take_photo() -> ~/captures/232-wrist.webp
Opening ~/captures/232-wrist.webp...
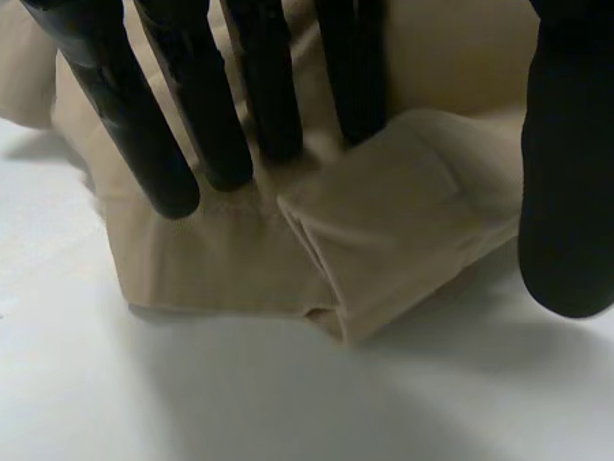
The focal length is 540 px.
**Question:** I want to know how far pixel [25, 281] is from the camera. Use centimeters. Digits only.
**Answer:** 43.0

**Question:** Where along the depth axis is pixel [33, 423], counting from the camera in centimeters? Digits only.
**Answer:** 33.6

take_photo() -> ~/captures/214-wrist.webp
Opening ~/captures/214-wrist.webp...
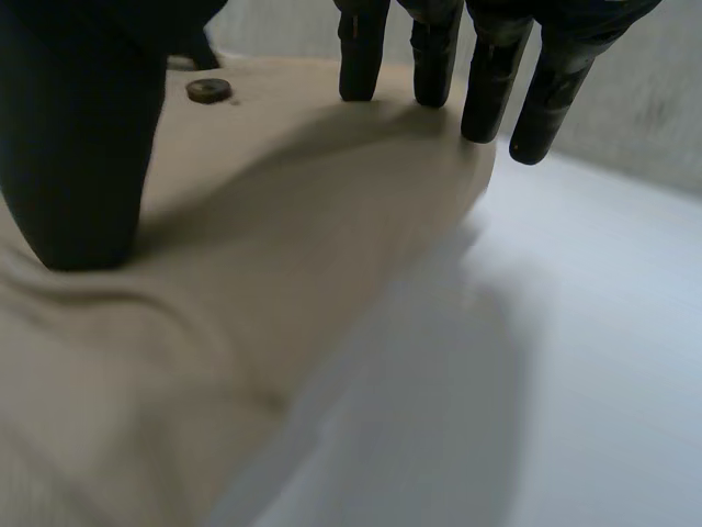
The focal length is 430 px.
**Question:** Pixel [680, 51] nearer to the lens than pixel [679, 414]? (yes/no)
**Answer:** no

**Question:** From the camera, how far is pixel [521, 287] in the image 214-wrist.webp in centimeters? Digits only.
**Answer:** 32.8

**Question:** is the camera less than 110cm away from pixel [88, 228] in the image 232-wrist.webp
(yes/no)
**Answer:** yes

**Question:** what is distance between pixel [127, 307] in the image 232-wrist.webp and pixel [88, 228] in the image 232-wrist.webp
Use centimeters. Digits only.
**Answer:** 10.7

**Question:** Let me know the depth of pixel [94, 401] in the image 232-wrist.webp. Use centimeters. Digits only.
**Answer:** 33.7

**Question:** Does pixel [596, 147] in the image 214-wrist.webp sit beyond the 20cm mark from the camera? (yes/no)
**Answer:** yes

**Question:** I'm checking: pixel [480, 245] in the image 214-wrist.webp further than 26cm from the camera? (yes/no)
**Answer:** yes

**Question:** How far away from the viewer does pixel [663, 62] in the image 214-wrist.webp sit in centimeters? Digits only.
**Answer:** 43.4

